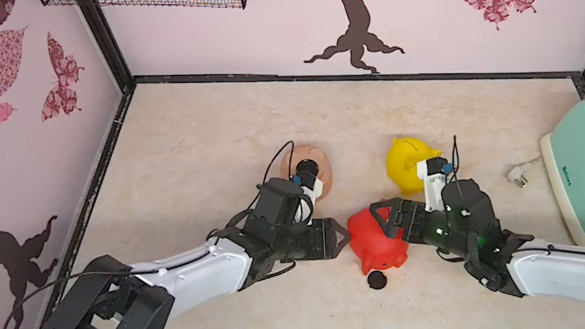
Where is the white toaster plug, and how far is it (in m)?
(517, 174), 1.029 m
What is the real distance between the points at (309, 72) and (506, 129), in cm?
50.1
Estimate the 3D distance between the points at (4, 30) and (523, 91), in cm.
109.3
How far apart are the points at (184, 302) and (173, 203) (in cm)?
49.8
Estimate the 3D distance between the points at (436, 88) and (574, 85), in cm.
35.4
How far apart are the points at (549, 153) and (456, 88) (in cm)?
27.9
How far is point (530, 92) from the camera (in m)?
1.231
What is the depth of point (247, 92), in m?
1.218
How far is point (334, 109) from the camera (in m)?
1.172
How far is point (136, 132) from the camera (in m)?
1.123
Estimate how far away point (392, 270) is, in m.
0.894
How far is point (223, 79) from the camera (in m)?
1.237
